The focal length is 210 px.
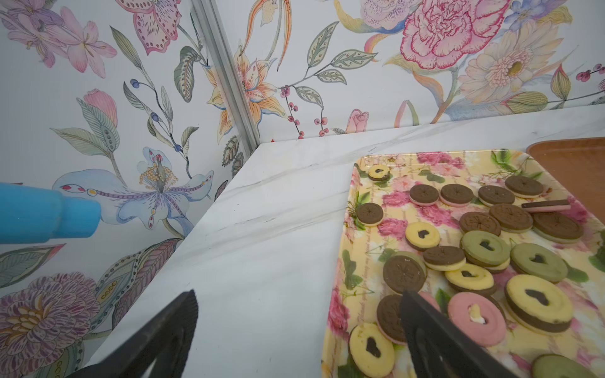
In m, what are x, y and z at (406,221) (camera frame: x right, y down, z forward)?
(0.120, 0.040, 0.239)

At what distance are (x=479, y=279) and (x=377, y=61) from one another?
0.396m

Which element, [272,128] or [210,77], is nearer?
[210,77]

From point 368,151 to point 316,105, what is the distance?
0.182 metres

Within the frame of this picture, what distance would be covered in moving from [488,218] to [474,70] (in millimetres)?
326

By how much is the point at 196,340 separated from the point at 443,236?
0.835ft

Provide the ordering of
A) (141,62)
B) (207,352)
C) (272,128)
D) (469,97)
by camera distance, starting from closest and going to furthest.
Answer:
(207,352)
(141,62)
(469,97)
(272,128)

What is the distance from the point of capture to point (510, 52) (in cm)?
37.0

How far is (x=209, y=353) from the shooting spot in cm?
17.9

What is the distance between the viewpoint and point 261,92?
517mm

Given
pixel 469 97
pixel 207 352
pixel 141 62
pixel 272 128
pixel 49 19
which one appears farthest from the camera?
pixel 272 128

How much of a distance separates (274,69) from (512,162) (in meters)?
0.447

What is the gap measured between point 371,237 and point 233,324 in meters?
0.159

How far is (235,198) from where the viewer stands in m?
0.363

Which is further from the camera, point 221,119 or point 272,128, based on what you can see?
point 272,128

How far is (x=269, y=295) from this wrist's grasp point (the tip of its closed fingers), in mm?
128

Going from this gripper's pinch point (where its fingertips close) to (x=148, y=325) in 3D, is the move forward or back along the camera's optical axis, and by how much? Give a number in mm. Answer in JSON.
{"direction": "back", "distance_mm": 21}

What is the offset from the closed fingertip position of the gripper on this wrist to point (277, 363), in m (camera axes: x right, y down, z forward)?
(-0.017, 0.079, 0.068)

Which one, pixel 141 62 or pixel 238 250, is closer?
pixel 238 250

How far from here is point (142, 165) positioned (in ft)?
1.074

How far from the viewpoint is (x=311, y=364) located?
0.518ft

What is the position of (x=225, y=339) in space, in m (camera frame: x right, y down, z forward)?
(-0.065, 0.127, 0.185)

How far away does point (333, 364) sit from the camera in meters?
0.152

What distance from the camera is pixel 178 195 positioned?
1.263 feet

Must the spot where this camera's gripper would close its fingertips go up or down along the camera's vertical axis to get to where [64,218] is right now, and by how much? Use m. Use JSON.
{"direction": "up", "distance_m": 0.029}

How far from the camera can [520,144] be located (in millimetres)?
308

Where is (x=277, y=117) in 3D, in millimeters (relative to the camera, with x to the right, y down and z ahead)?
(-57, -158, 540)
